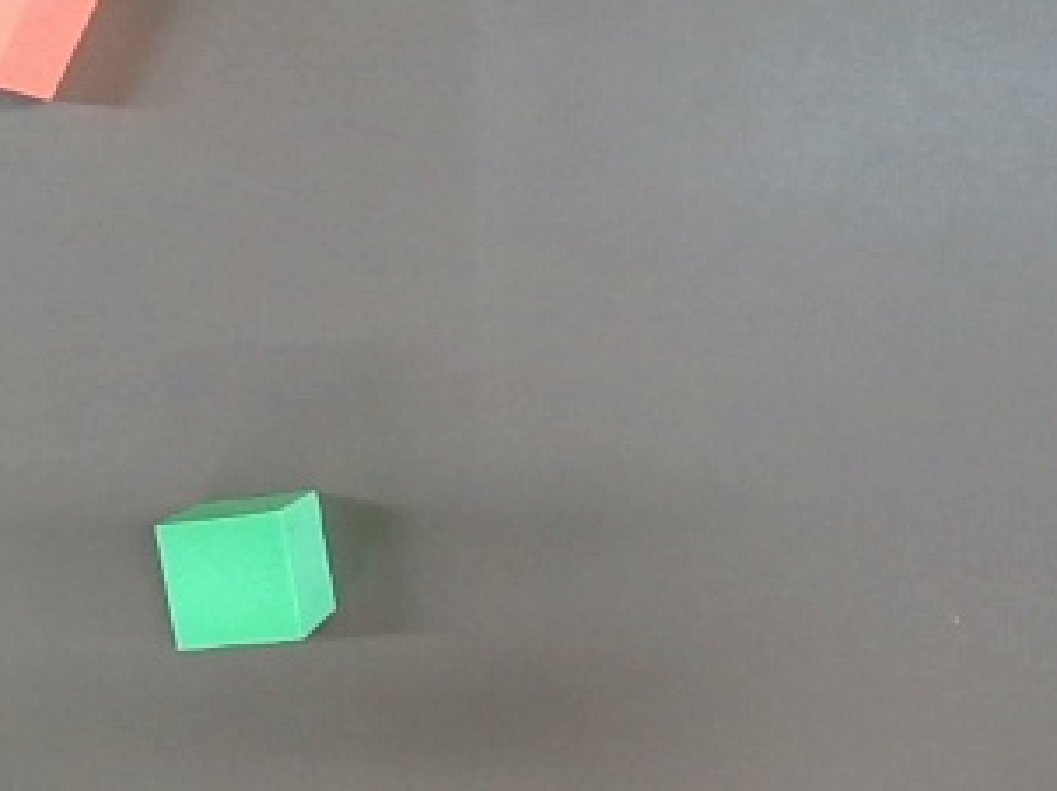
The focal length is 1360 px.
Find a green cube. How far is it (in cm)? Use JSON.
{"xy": [243, 561], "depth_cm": 61.9}
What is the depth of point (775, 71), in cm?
62.7
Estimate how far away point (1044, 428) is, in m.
0.656
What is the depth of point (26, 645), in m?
0.694
